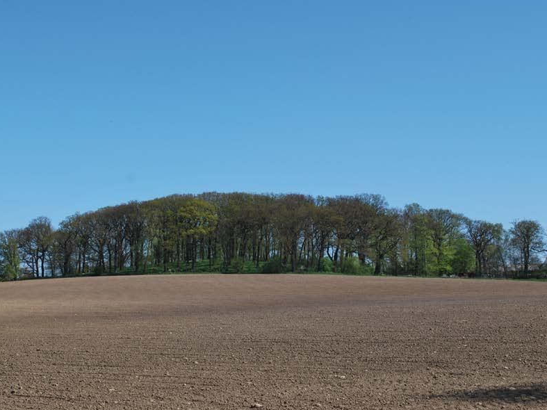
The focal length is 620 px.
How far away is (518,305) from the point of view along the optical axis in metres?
30.6

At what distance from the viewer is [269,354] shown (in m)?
17.4

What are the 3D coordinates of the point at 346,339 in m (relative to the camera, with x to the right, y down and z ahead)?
(2.34, 4.33, 19.90)

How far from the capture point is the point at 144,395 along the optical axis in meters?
12.6

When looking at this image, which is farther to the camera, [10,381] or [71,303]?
[71,303]

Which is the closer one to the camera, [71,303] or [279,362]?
[279,362]

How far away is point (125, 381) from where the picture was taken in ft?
45.7

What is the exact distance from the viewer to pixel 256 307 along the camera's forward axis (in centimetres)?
3655

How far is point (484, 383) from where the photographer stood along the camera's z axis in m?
12.8

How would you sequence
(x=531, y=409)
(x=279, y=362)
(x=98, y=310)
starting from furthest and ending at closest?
(x=98, y=310)
(x=279, y=362)
(x=531, y=409)

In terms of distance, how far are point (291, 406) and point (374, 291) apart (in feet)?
142

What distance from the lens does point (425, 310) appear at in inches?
1165

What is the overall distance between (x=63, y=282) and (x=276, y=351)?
203 feet

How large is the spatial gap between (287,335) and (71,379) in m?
8.64

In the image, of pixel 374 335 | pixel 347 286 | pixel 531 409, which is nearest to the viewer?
pixel 531 409

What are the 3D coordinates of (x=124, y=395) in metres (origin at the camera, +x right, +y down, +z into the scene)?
(-3.07, 3.91, 12.66)

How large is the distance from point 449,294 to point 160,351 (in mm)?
34036

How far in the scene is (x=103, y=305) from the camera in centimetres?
4042

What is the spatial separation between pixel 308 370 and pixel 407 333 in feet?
22.6

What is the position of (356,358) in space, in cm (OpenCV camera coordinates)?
(223, 410, 1654)

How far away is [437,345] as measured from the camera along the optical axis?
18010 millimetres

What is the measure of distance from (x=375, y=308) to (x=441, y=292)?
19.9m

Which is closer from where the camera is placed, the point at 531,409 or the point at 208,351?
the point at 531,409
